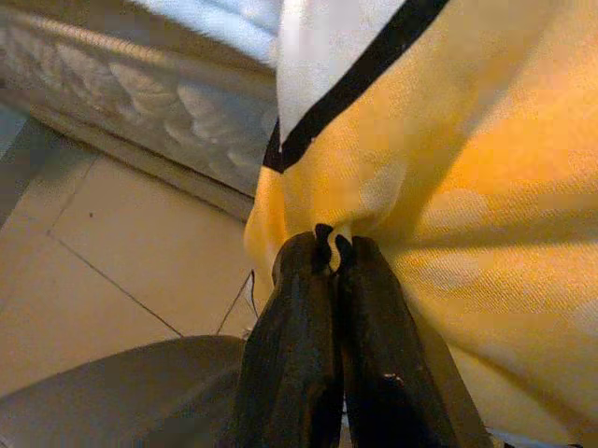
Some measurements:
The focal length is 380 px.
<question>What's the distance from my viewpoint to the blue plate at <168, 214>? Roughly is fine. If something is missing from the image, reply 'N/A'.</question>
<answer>N/A</answer>
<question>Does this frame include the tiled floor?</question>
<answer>yes</answer>
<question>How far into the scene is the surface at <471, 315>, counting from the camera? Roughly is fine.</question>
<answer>roughly 9 centimetres</answer>
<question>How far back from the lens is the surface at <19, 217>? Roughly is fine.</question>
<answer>roughly 99 centimetres</answer>
